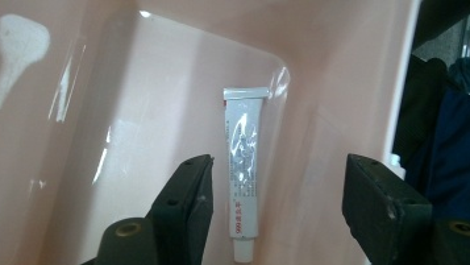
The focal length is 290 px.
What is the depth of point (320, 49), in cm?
18.8
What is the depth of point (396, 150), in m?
0.32
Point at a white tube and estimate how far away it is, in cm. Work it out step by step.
Location: (242, 99)
Opposite edges: (246, 88), (246, 261)
Apparent span = 261 - 88 = 173 px
Real span ≈ 12.9 cm
Distance = focal length × real span / apparent span = 290 × 12.9 / 173 = 21.6 cm
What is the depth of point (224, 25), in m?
0.21
